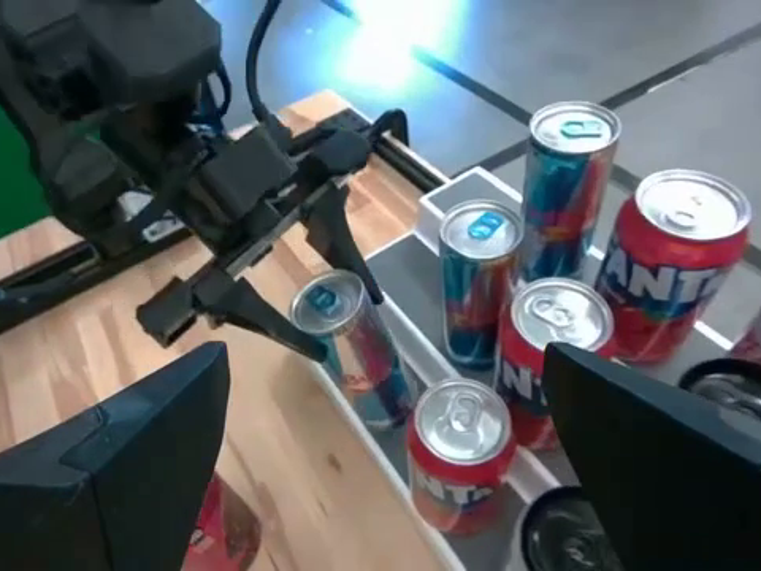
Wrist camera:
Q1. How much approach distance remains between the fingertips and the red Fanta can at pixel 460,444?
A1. about 14.3 centimetres

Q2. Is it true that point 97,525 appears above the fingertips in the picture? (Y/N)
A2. N

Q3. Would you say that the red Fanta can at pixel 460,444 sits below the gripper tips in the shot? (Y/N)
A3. Y

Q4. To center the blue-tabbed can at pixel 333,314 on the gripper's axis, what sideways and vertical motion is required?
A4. 2.2 centimetres left / 7.4 centimetres down

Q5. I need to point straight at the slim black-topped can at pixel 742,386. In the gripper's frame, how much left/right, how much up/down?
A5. 15.5 centimetres right / 6.2 centimetres down

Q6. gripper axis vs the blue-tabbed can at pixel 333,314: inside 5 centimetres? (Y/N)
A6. N

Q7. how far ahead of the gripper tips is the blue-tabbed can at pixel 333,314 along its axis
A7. about 19.4 centimetres

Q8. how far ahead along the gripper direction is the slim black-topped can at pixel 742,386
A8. about 9.3 centimetres

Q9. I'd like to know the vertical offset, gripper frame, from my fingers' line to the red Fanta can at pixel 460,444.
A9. 13.1 centimetres down

